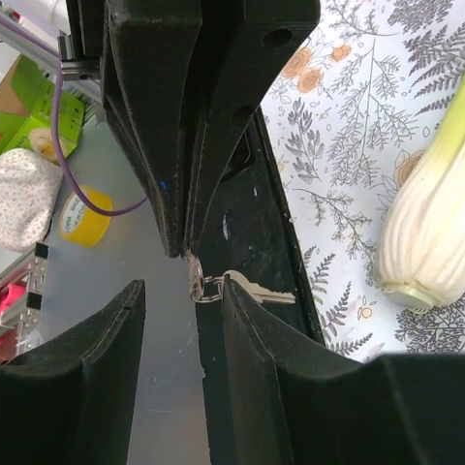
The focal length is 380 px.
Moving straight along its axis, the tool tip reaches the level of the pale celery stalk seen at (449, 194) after 0.09 m.
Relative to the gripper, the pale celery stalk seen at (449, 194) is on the right.
